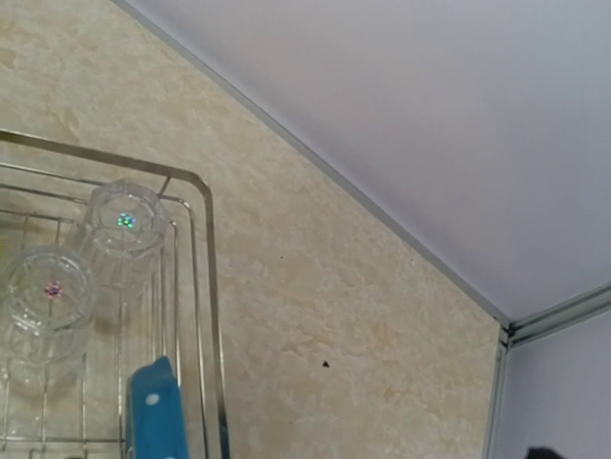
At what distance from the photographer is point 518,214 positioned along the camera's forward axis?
0.66m

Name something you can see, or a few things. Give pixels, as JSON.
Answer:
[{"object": "glasses", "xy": [119, 225]}]

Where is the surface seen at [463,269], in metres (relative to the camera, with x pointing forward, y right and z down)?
(0.757, 0.260, 0.063)

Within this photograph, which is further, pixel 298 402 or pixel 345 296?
pixel 345 296

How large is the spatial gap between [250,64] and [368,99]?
0.17m

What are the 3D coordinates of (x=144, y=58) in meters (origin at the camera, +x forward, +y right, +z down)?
(0.595, -0.202, -0.221)

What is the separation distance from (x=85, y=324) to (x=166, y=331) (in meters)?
0.15

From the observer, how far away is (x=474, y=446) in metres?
0.60

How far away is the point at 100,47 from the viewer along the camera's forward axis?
563 millimetres

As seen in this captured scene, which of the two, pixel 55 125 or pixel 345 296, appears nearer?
pixel 55 125

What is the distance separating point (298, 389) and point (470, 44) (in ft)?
1.42

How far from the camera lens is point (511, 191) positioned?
639 mm

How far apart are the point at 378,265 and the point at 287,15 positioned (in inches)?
13.72

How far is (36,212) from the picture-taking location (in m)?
0.43

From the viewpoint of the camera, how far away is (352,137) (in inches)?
26.56

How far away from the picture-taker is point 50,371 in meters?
0.37

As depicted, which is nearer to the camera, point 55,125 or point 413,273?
point 55,125

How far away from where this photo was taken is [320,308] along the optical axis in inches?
22.36
